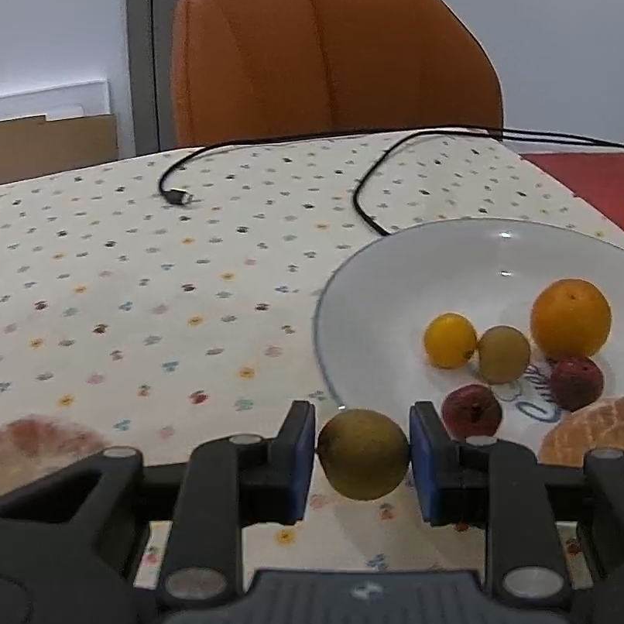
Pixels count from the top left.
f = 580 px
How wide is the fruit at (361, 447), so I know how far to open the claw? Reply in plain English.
That'd be about 20 mm.
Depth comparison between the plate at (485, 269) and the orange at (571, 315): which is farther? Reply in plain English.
The plate is the more distant one.
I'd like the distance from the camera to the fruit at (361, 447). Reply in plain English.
That's 128 mm.
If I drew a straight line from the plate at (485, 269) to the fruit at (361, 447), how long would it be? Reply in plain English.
206 mm
